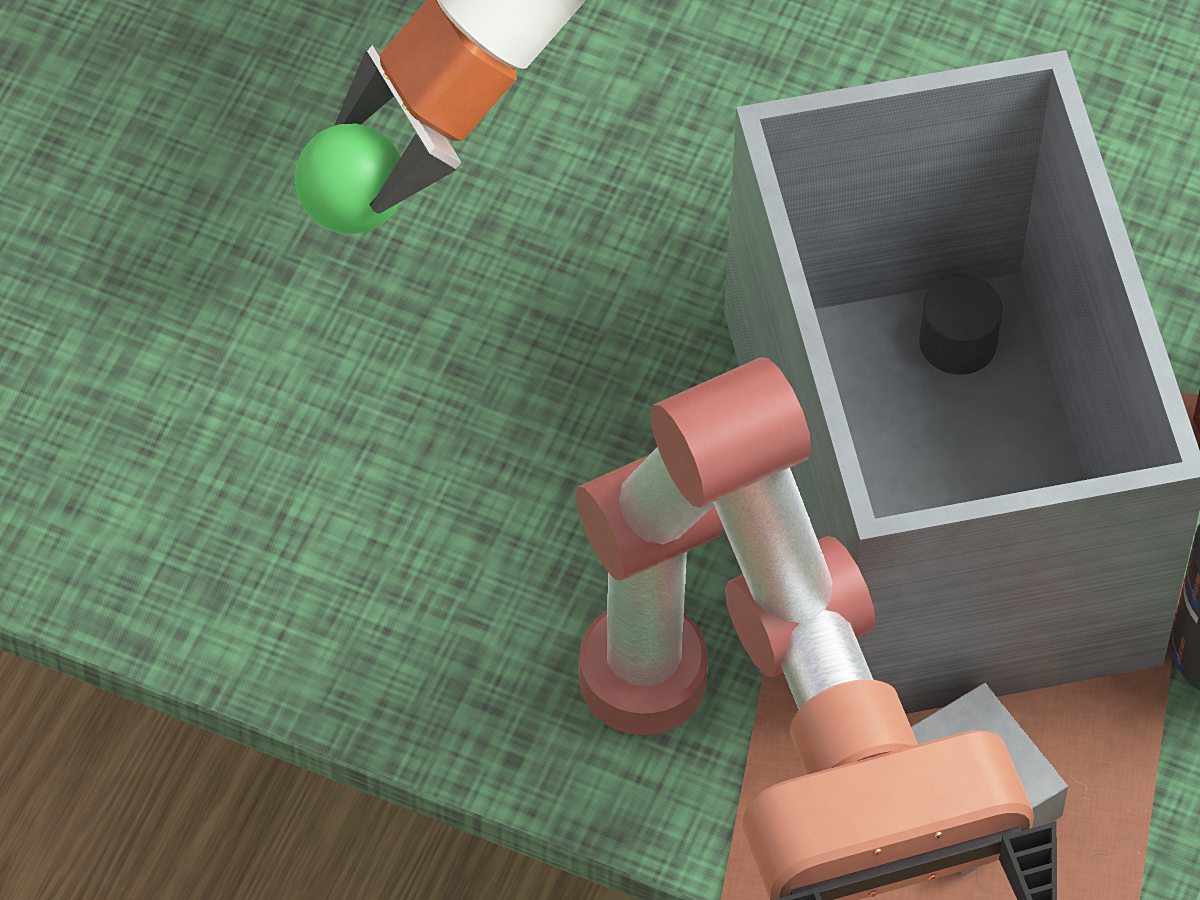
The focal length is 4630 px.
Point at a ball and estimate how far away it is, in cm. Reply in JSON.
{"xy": [345, 177], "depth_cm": 276.2}
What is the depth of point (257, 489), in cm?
283.3
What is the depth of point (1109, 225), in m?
2.672
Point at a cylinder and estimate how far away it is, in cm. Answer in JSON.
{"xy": [960, 324], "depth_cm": 284.6}
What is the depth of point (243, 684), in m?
2.762
